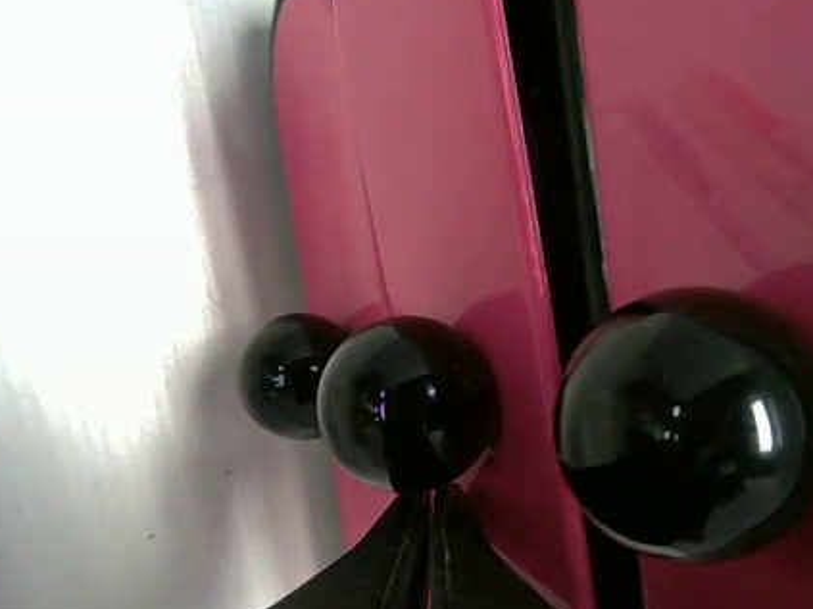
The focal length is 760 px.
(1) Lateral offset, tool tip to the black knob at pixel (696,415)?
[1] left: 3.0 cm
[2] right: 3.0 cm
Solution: [2] right: 3.0 cm
